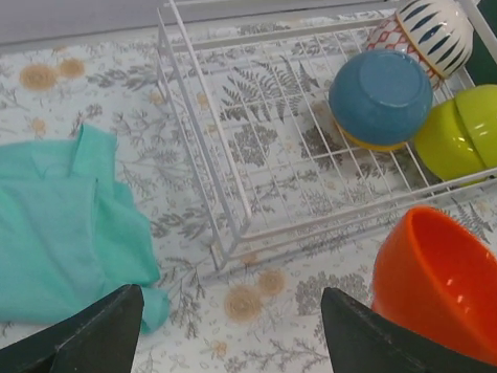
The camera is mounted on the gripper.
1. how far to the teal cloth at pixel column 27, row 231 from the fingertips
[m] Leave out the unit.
0.318
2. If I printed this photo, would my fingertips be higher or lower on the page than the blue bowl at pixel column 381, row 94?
lower
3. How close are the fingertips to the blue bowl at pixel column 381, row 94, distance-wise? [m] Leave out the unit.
0.368
